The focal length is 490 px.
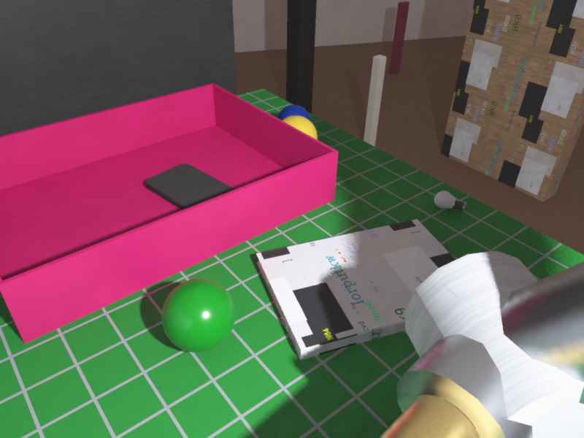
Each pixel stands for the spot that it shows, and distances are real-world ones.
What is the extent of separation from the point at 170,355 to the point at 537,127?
6.919 ft

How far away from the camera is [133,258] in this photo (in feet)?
1.622

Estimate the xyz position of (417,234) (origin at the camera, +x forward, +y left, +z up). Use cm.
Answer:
(58.5, -15.0, -1.9)

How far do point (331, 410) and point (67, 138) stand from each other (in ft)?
1.738

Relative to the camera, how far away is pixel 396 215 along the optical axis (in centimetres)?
64.1

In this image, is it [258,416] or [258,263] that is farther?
[258,263]

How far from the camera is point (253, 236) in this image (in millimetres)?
597

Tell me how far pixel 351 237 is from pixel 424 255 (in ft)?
0.281

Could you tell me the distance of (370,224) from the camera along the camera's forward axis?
62.4 cm

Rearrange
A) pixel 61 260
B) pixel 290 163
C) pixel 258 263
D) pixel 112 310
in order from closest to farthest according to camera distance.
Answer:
pixel 61 260, pixel 112 310, pixel 258 263, pixel 290 163

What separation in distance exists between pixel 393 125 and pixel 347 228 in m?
2.379

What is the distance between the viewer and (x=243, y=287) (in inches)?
20.72

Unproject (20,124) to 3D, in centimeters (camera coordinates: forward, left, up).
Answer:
(85.4, 47.6, 16.5)

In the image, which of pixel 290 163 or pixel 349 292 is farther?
pixel 290 163

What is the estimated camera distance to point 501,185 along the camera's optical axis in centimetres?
233.8

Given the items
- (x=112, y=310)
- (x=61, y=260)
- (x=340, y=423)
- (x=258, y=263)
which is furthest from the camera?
(x=258, y=263)

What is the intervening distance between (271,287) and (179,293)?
0.111m

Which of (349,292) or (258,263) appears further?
(258,263)

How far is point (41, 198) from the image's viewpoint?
2.145ft

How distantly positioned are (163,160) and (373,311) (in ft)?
1.379

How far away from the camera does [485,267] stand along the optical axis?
0.335 m

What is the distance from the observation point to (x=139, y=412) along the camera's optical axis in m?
0.405

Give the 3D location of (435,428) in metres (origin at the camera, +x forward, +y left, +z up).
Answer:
(0.269, -0.079, -0.116)
